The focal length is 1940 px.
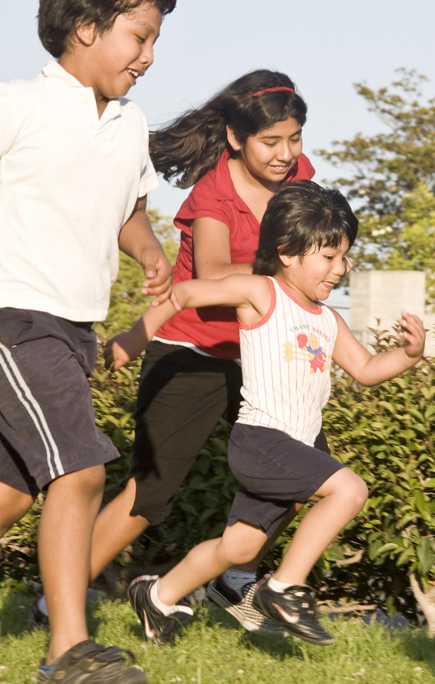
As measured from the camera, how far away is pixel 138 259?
6.43 m

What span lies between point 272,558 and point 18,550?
4.77 ft

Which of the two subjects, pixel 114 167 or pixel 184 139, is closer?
pixel 114 167

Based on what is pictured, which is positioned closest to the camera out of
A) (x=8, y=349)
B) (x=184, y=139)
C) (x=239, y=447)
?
(x=8, y=349)

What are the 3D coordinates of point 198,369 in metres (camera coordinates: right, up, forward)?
(-0.07, -0.11, 7.53)

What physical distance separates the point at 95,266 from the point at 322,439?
1.63 meters

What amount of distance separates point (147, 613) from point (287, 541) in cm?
164

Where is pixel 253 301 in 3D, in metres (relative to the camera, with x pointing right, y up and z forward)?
(0.12, 0.14, 6.72)

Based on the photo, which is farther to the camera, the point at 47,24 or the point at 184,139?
the point at 184,139

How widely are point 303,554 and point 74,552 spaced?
1048 mm

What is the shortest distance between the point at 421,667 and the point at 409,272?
19.2m

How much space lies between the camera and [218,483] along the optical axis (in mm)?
8509

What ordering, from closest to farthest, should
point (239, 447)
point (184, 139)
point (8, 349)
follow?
point (8, 349) → point (239, 447) → point (184, 139)

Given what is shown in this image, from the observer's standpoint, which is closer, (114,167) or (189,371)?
(114,167)

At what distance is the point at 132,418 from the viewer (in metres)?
8.97

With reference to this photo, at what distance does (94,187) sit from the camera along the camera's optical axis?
233 inches

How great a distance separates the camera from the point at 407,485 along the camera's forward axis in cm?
784

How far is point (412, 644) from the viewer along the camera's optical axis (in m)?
7.01

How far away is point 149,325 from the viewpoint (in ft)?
21.0

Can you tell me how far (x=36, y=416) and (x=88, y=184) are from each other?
2.62ft

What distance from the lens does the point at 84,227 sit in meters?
5.87

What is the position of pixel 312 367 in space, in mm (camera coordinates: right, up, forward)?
(329, -87, 6748)

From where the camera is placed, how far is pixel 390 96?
189 feet
